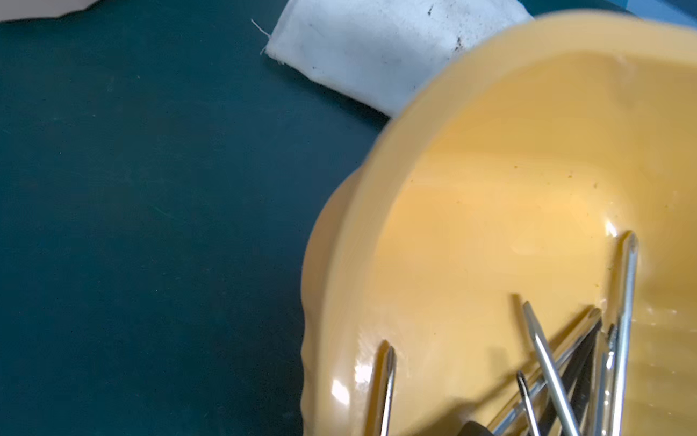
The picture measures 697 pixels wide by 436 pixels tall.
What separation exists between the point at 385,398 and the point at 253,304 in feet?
0.23

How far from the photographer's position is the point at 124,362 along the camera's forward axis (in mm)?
137

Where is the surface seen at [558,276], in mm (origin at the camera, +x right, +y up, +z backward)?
(80, -22, -144)

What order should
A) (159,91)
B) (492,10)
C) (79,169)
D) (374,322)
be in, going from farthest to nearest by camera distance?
(492,10) > (159,91) > (79,169) > (374,322)

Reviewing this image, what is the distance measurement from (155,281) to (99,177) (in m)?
0.05

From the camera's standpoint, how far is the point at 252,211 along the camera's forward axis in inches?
6.77

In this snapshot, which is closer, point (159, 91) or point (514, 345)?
point (514, 345)

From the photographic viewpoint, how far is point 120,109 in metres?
0.17

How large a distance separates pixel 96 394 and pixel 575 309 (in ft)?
0.63

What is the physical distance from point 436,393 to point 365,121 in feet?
0.45

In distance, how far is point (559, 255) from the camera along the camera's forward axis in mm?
144

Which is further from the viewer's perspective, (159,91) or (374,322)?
(159,91)

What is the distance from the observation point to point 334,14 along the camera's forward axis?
0.681ft

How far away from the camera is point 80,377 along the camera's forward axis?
130 millimetres

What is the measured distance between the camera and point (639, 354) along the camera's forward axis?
5.94 inches

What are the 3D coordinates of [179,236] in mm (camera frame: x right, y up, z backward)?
(-77, -8, -158)

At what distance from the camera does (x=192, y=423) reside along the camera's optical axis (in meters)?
0.14

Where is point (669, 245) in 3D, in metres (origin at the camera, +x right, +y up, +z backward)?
(0.122, -0.011, -0.146)

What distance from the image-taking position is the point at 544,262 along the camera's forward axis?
0.467 ft

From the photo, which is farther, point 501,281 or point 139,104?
point 139,104

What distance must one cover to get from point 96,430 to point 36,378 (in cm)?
3.0

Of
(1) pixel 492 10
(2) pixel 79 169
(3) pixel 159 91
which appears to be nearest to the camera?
(2) pixel 79 169

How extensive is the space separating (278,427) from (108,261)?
0.10 metres
